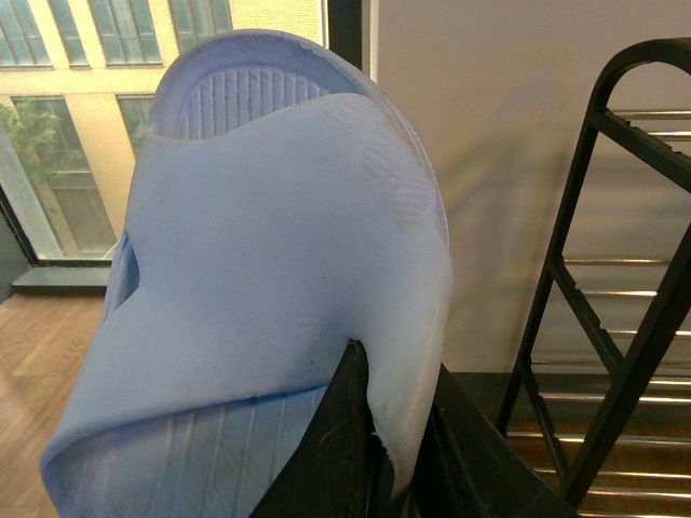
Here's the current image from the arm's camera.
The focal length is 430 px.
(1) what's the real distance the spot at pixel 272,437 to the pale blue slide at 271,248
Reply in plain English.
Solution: The distance separating the spot at pixel 272,437 and the pale blue slide at 271,248 is roughly 1.8 in.
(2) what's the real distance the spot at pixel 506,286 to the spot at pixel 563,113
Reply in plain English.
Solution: The distance separating the spot at pixel 506,286 and the spot at pixel 563,113 is roughly 8.2 in.
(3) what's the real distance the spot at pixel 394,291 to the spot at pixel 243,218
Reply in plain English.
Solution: The distance separating the spot at pixel 394,291 and the spot at pixel 243,218 is roughly 1.9 in.
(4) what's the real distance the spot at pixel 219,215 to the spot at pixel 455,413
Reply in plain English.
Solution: The distance separating the spot at pixel 219,215 and the spot at pixel 455,413 is roughly 3.0 in.
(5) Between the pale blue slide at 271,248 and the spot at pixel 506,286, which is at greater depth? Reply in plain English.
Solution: As for the pale blue slide at 271,248 and the spot at pixel 506,286, the farther away is the spot at pixel 506,286.
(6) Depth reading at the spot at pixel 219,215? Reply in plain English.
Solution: The z-distance from the camera to the spot at pixel 219,215 is 4.4 in.
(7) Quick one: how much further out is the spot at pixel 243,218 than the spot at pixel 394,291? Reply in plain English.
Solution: Subtracting the depth of the spot at pixel 394,291 from that of the spot at pixel 243,218 gives 1.2 in.
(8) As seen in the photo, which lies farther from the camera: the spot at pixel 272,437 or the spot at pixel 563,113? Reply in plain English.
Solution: Between the spot at pixel 272,437 and the spot at pixel 563,113, the greater distance from the camera belongs to the spot at pixel 563,113.
